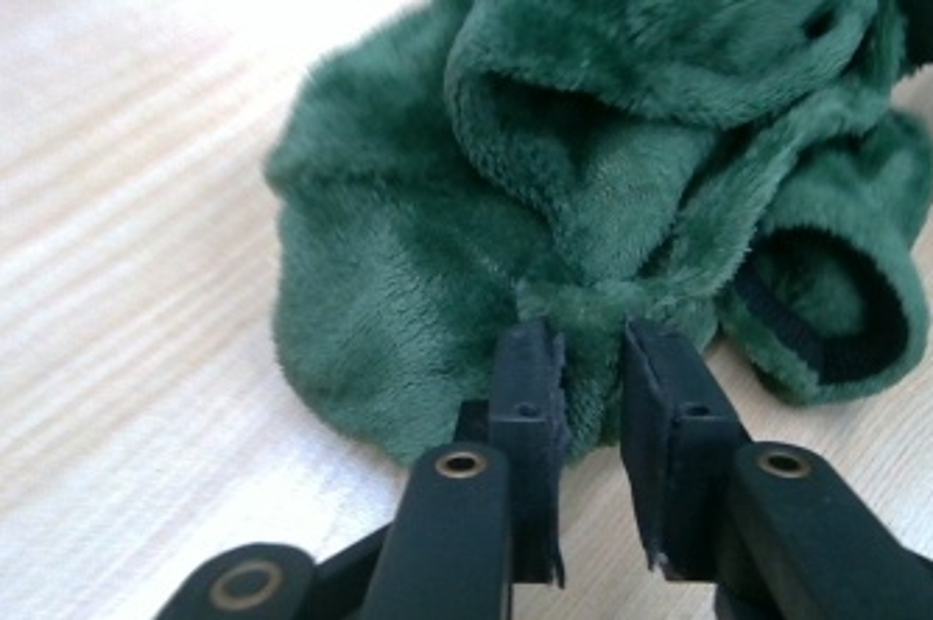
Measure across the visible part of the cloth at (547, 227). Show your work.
Real size ≈ 14.2 cm
Endpoints: (281, 232), (921, 221)
Size in pixels = √((921 − 281)² + (232 − 221)²) = 640 px
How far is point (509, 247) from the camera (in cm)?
11.6
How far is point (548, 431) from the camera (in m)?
0.075
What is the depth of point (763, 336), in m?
0.143
